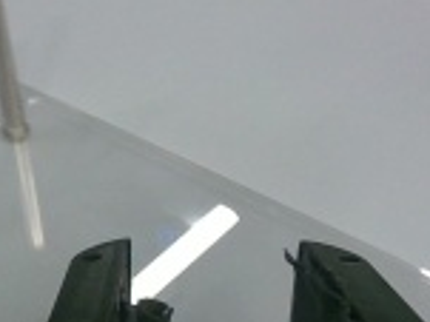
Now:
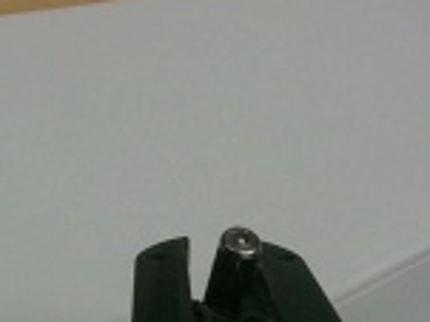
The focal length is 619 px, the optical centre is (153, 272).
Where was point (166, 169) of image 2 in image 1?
out of view
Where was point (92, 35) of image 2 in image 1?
out of view
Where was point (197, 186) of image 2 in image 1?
out of view
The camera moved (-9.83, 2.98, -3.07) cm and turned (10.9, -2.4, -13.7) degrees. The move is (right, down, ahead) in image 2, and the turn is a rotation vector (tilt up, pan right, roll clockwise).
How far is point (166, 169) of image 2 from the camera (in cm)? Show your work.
In image 1: out of view, so can't triangulate
Estimated depth ≈ 20.6 cm
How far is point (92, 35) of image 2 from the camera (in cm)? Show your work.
In image 1: out of view, so can't triangulate
Estimated depth ≈ 25.4 cm
